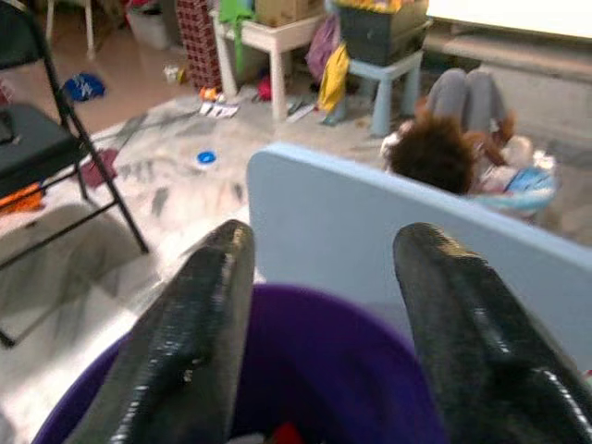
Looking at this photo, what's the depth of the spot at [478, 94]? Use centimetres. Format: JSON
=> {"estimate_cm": 107.5}
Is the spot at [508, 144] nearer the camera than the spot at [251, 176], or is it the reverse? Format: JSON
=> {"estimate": "spot at [251, 176]"}
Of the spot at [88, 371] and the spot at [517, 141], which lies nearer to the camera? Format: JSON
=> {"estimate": "spot at [88, 371]"}
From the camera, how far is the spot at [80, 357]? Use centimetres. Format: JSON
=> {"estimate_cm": 90.3}
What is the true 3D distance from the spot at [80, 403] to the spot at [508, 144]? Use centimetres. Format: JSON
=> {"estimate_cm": 110.2}
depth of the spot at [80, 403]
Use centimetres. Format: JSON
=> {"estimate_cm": 26.5}
